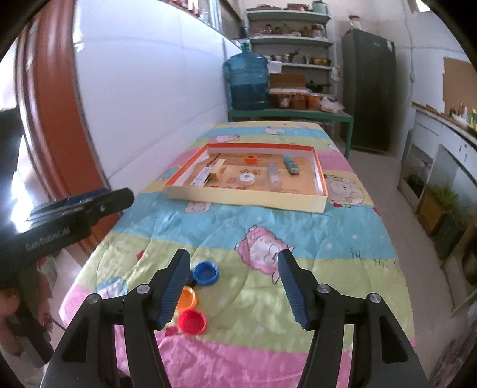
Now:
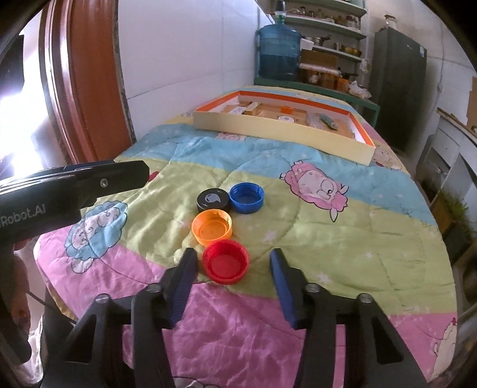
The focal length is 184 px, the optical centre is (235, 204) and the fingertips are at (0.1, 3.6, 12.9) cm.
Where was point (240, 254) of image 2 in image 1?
[200, 318]
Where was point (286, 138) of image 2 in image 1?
[245, 202]
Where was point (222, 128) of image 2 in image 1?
[191, 198]
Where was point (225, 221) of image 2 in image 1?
[191, 294]
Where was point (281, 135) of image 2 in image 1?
[240, 200]
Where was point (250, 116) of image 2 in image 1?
[212, 186]
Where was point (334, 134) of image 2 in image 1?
[287, 192]
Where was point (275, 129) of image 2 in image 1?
[234, 195]
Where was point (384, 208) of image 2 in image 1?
[331, 258]
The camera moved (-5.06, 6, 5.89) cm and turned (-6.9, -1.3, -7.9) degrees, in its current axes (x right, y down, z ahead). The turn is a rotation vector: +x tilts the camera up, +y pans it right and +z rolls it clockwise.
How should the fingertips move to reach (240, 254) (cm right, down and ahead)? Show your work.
Match in image 1: (200, 318)
Lens distortion: too large to triangulate
Depth by eye ≈ 12.2 cm
Right of the camera = (x − centre x) × depth / focal length = (240 − 235) × 12.2 / 184 = 0.3 cm
Down from the camera = (y − centre y) × depth / focal length = (254 − 204) × 12.2 / 184 = 3.3 cm
From the fingertips = (right, down, depth) − fingertips = (0.3, 3.3, 12.2) − (0.1, 3.6, 12.9) = (0.2, -0.3, -0.7) cm
Is that point where the fingertips would close? yes
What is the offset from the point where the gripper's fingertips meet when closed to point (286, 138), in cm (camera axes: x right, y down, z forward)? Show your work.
Match in image 1: (245, 202)
Lens distortion: too large to triangulate
Depth by eye ≈ 25.4 cm
Right of the camera ≈ 7.7 cm
Down from the camera ≈ -9.8 cm
From the fingertips = (right, down, depth) − fingertips = (7.7, -9.8, 25.4) − (0.1, 3.6, 12.9) = (7.6, -13.4, 12.5) cm
Is that point where the fingertips would close? no
